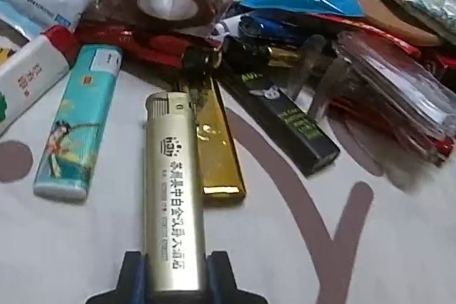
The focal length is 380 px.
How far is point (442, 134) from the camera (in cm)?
13.7
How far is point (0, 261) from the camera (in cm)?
11.6
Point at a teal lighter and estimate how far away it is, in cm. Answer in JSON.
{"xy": [77, 127], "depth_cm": 14.8}
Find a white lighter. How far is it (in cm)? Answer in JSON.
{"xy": [9, 102], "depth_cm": 14.9}
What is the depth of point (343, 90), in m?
0.167
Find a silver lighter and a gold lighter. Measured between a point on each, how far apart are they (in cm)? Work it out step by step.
Silver lighter: pixel (172, 189), depth ≈ 13.0 cm
Gold lighter: pixel (219, 145), depth ≈ 15.1 cm
Offset across the image ≈ 2.4 cm
Depth offset = 15.1 − 13.0 = 2.1 cm
Total distance = √(offset across the image² + depth offset²) = √(2.4² + 2.1²) = 3.2 cm
